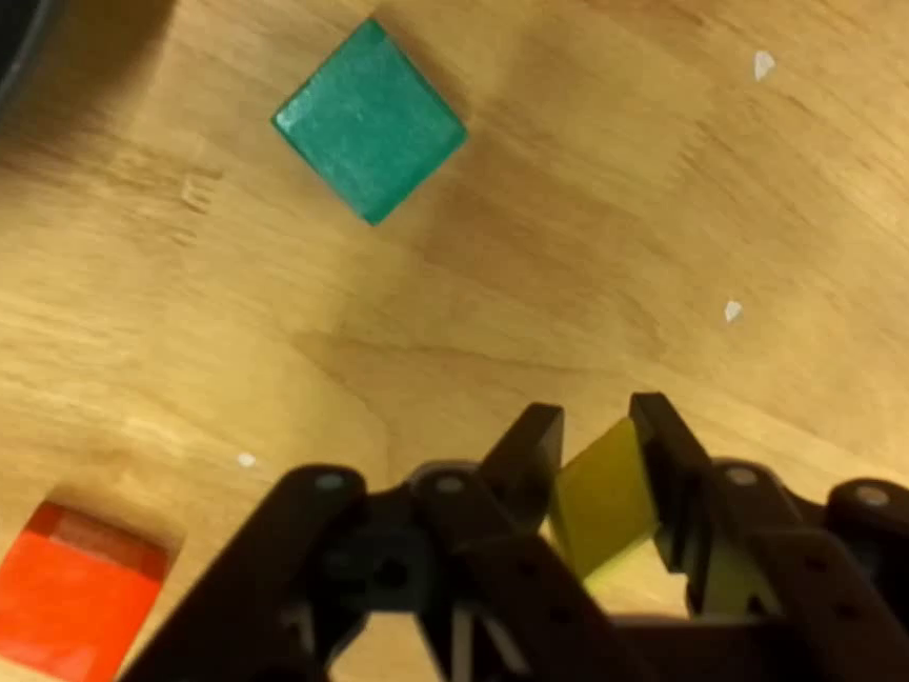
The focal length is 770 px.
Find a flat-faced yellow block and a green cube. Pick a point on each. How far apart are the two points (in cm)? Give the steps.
Flat-faced yellow block: pixel (607, 510), depth ~ 15.2 cm
Green cube: pixel (370, 121), depth ~ 17.8 cm
Gap across the image ~ 9.9 cm
Depth gap = 17.8 - 15.2 = 2.6 cm
Straight-line distance = sqrt(gap across the image**2 + depth gap**2) = sqrt(9.9**2 + 2.6**2) = 10.2 cm
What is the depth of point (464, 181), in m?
0.21
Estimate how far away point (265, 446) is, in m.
0.23
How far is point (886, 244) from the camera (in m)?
0.24
